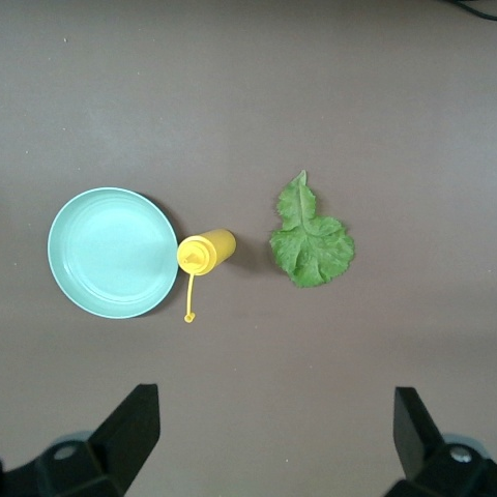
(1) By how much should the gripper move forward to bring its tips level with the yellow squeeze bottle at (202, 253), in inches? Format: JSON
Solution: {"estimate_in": 12.0}
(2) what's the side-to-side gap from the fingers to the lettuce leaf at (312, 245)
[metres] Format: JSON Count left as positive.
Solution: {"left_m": -0.023}
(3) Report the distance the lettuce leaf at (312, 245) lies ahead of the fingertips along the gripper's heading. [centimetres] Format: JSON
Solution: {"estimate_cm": 44.1}
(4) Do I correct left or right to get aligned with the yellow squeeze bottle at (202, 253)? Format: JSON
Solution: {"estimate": "left"}
